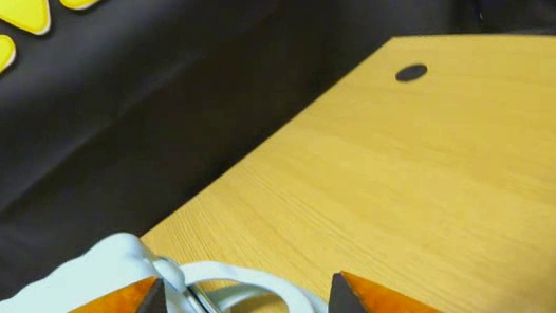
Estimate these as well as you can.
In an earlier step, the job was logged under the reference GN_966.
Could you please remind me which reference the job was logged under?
GN_966
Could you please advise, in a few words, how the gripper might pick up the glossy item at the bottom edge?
Gently, by its curved loop.
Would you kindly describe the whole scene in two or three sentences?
A light wood-coloured tabletop fills the right side of the view, with a black, smooth-looking covering behind it that has bright yellow shapes at the upper left. At the bottom is a pale bluish-white object with a curved loop, between the orange and black tips of the gripper.
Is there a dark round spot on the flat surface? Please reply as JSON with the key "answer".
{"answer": "yes"}
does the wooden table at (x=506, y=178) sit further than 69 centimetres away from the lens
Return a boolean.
false
